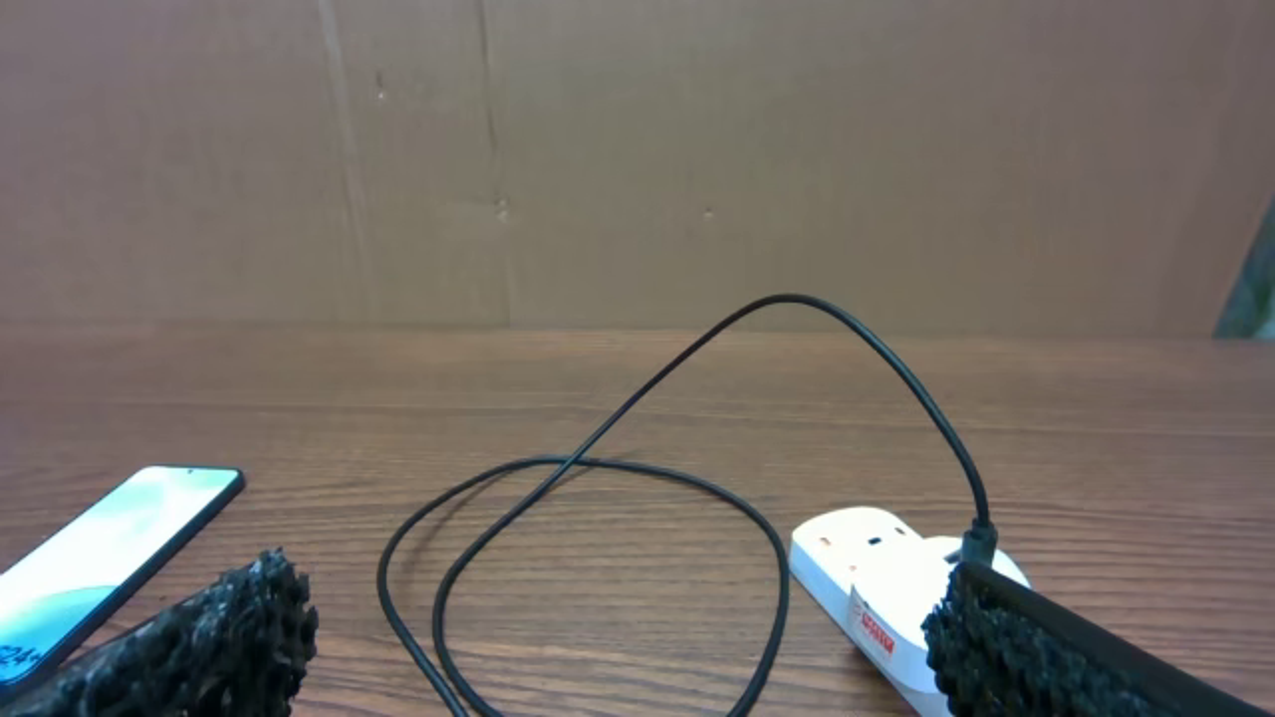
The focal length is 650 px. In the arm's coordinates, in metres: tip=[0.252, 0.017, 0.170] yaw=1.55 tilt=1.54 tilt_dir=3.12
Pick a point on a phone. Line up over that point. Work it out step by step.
Phone: at (76, 576)
Where the gripper would land: below the picture
Offset right in the picture ≈ -0.299 m
Offset up in the picture ≈ 0.179 m
Picture right, in the arm's axes = (cos(yaw), sin(yaw)) = (cos(1.55), sin(1.55)) = (0.021, 1.000)
Picture up, in the arm's axes = (-sin(yaw), cos(yaw)) = (-1.000, 0.021)
Move = offset right × picture right + offset up × picture up = -0.299 × (0.021, 1.000) + 0.179 × (-1.000, 0.021) = (-0.185, -0.295) m
New position = tip + move = (0.252, 0.017) + (-0.185, -0.295) = (0.067, -0.278) m
Distance to move = √((-0.185)² + (-0.295)²) = 0.348 m
Lined up to begin with (within 0.02 m)? 0.348 ≥ 0.02, so no
